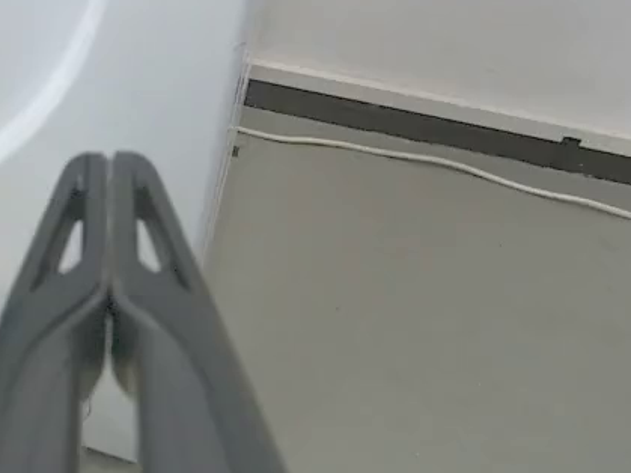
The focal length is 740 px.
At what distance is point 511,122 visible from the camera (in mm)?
962

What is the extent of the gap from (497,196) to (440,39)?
19.7cm

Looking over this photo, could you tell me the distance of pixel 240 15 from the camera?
31.5 cm

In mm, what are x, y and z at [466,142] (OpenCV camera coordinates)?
(177, -118, 986)

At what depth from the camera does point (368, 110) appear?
0.967m

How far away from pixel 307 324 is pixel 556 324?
0.828 feet

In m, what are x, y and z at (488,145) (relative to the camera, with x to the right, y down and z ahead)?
(0.202, -0.114, 0.987)

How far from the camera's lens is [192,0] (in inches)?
12.16

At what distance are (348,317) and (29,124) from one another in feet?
1.567

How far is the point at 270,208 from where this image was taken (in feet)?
2.849

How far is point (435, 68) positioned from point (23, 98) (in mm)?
645

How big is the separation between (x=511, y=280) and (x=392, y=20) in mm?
312

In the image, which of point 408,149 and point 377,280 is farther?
point 408,149

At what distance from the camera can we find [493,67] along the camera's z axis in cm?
92.3

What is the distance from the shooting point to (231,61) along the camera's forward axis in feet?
1.083

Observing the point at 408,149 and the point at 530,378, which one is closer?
the point at 530,378

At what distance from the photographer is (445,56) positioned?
919 millimetres

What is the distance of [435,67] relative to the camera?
0.928 meters

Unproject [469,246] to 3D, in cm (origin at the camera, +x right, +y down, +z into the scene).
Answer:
(15.9, 0.7, 89.6)

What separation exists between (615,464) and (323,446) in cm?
25.1
